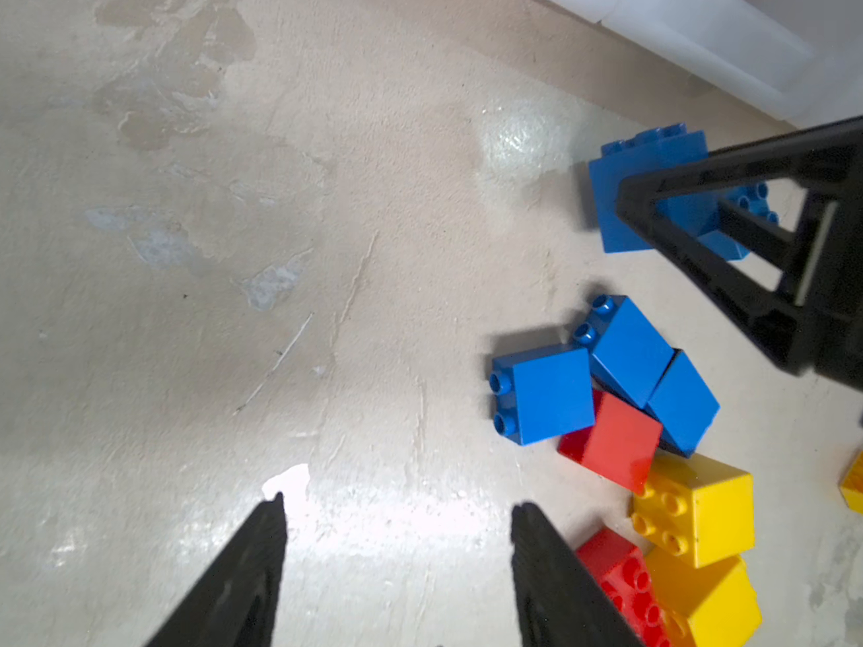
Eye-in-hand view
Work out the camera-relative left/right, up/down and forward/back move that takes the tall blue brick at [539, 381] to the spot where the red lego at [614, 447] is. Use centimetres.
3.7 cm to the right, 3.0 cm down, 1.4 cm forward

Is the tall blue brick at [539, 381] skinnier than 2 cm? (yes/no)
no

